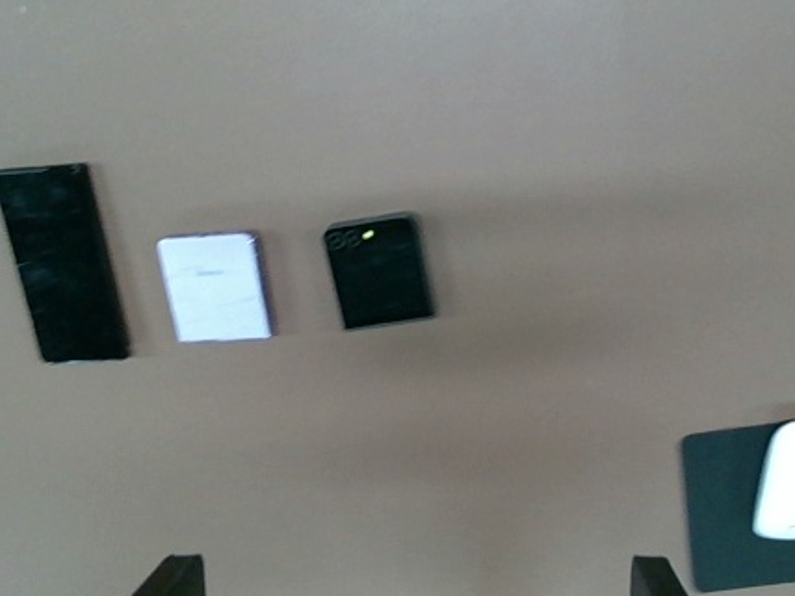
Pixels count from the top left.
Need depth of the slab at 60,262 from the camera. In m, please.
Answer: 0.549 meters.
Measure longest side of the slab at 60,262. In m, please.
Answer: 0.155 meters.
